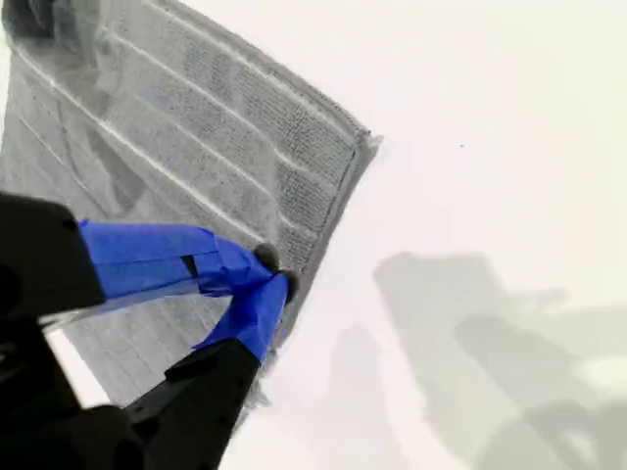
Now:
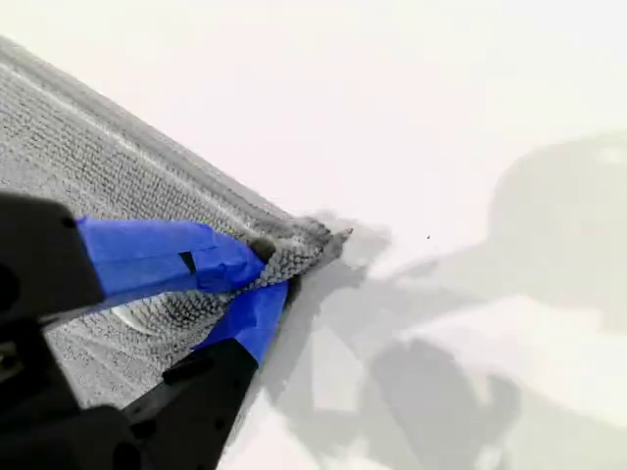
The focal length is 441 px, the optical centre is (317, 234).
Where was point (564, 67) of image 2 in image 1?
out of view
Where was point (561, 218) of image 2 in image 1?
out of view
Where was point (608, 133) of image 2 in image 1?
out of view
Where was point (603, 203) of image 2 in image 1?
out of view
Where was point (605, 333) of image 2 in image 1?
out of view
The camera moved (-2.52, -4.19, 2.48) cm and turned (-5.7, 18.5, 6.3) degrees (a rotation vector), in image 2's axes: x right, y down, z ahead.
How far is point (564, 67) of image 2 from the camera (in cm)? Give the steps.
In image 1: out of view, so can't triangulate
Depth by eye ≈ 12.0 cm
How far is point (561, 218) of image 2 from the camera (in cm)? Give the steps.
In image 1: out of view, so can't triangulate
Depth by eye ≈ 13.4 cm
